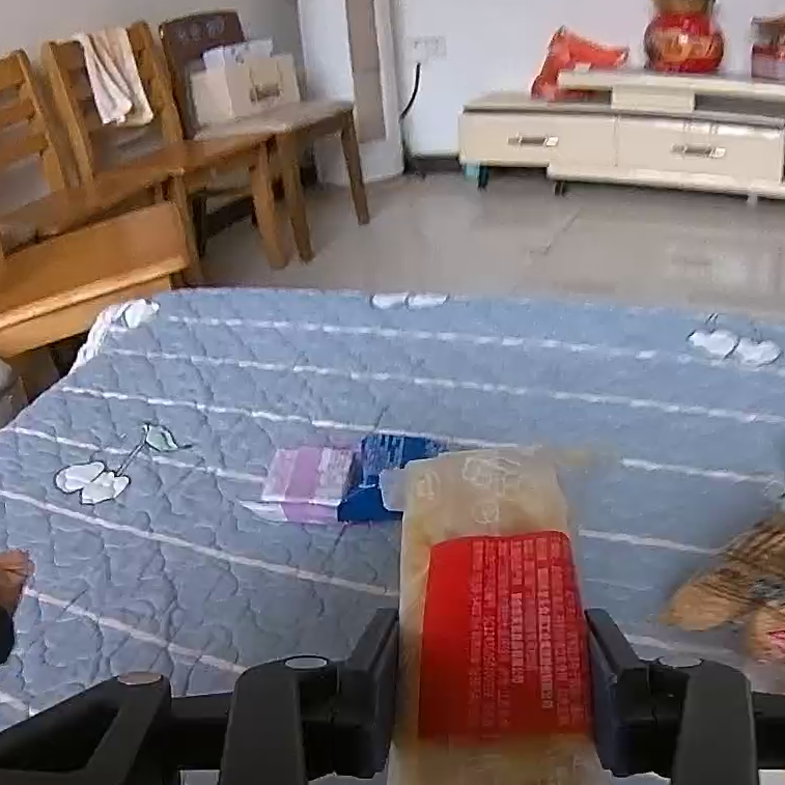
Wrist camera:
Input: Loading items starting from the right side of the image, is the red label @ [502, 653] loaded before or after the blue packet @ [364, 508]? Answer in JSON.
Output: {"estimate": "before"}
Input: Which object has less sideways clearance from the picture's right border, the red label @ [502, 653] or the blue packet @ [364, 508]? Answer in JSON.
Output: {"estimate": "the red label"}
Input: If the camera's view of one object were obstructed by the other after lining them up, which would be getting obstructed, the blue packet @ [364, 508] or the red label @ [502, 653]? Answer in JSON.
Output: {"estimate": "the blue packet"}
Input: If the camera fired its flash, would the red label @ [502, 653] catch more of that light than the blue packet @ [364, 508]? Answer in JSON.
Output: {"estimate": "yes"}
